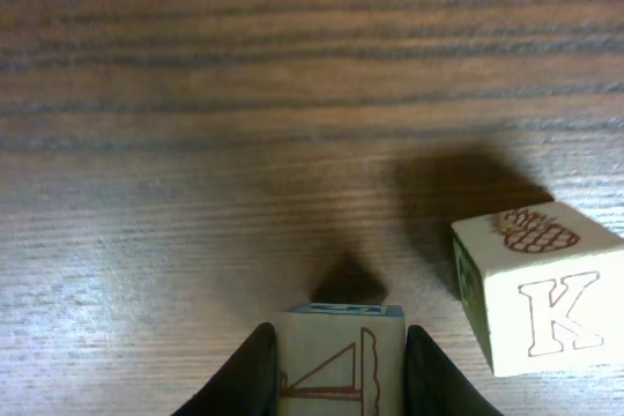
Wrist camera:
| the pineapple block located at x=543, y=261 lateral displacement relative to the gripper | Right by 41 mm. |
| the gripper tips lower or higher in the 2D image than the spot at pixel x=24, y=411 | Higher. |
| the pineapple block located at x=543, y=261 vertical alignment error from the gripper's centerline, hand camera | Up by 31 mm. |
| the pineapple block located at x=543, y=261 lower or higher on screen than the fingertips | Higher. |
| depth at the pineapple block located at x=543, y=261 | 74 mm. |
